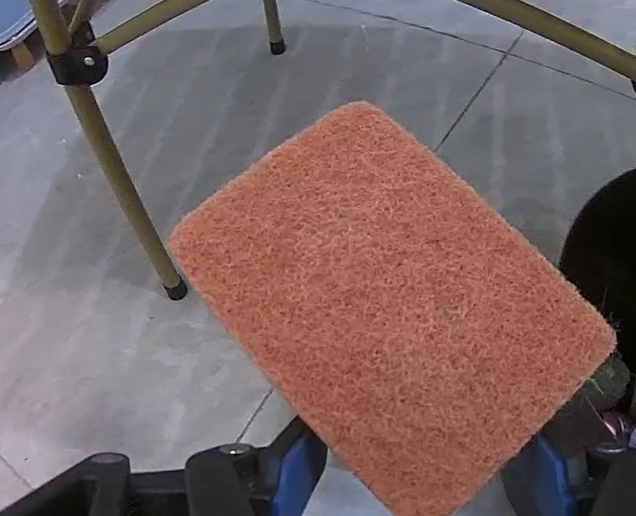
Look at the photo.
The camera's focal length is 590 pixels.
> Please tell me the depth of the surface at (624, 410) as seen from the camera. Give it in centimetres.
about 45.9 cm
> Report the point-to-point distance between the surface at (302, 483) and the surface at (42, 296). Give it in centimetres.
about 63.8 cm
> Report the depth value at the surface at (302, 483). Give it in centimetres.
about 11.5 cm
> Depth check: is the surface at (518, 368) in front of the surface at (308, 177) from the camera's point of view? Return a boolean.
true
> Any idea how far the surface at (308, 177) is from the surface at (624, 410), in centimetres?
about 44.2 cm
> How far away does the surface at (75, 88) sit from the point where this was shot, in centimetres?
about 39.6 cm
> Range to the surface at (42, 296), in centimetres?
about 66.0 cm
